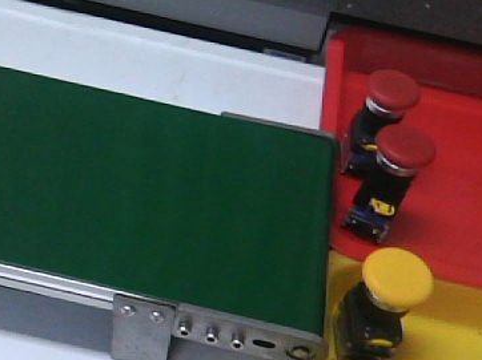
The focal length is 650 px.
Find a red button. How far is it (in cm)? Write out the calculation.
Pixel: (393, 89)
Edge pixels: (369, 88), (420, 92)
Apparent size = √((420 − 369)² + (92 − 88)²) = 51 px
Actual size ≈ 3.4 cm
Distance = focal length × actual size ÷ apparent size = 650 × 3.4 ÷ 51 = 43.3 cm
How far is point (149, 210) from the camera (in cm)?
37.1
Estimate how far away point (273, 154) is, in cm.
40.7
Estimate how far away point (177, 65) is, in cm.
56.1
